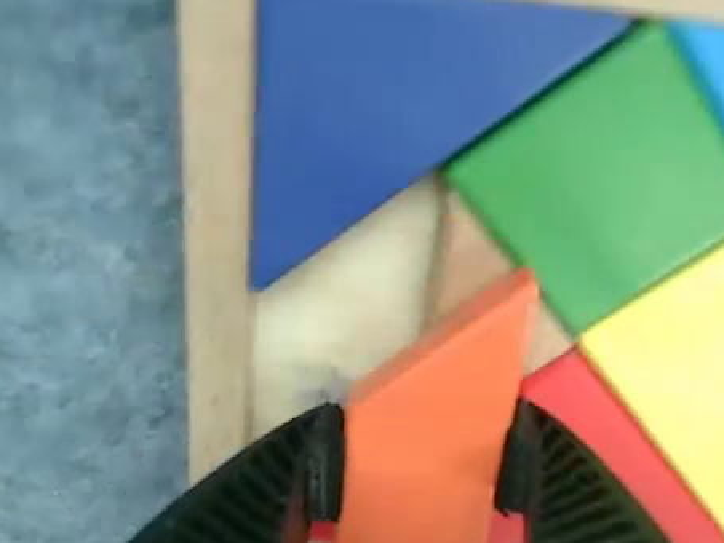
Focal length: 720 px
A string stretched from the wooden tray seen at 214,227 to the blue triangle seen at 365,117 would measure 2.8 cm.
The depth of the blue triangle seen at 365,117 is 9.9 cm.
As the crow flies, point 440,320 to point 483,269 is 1.1 cm.
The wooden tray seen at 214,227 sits 10.7 cm from the camera.
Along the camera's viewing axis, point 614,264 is 10.9 cm out.
